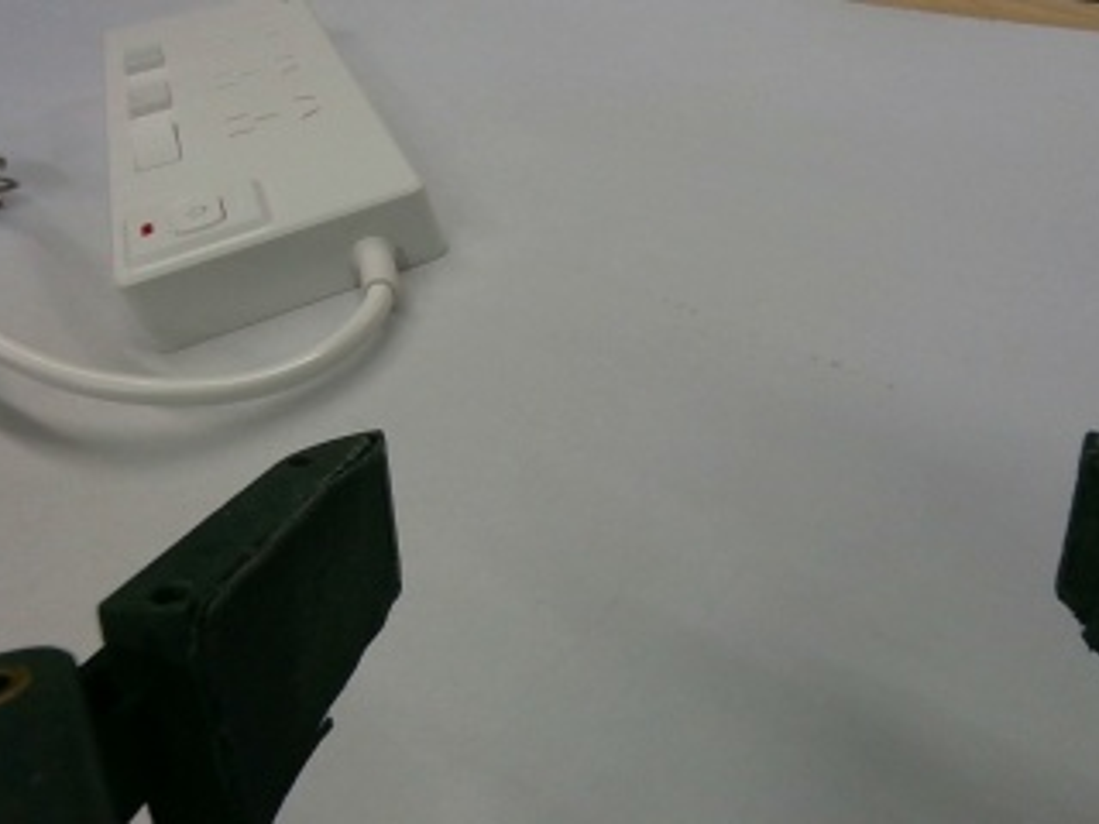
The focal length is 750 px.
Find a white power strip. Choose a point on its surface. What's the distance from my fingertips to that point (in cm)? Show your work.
Where the fingertips would meet: pixel (716, 469), depth ≈ 11.2 cm
White power strip: pixel (255, 152), depth ≈ 23.5 cm
Ahead = object depth - fingertip depth = 23.5 - 11.2 = 12.3 cm
Right of the fingertips ≈ -13.6 cm
Down from the fingertips ≈ -9.1 cm
Total distance = √(ahead² + right² + down²) = √(12.3² + (-13.6)² + (-9.1)²) = 20.5 cm
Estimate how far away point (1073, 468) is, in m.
0.163
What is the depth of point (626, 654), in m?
0.141
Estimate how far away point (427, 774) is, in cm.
12.8
